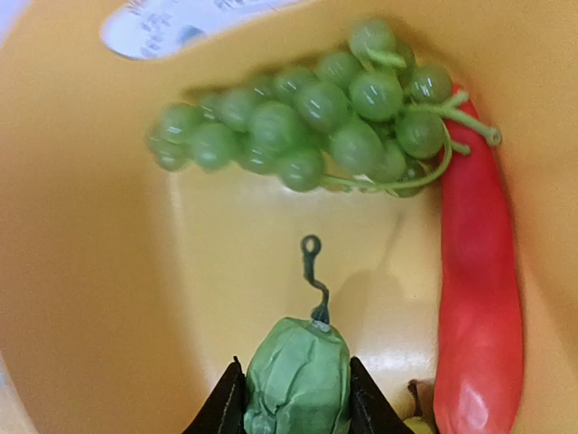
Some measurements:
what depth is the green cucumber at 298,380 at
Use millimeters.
73
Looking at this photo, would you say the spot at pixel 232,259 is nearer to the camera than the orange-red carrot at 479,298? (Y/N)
N
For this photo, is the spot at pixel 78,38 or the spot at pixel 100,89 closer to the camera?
spot at pixel 78,38
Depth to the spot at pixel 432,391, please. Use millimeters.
139
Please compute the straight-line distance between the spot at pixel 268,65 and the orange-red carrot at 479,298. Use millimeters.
132
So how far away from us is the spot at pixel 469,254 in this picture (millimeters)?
110
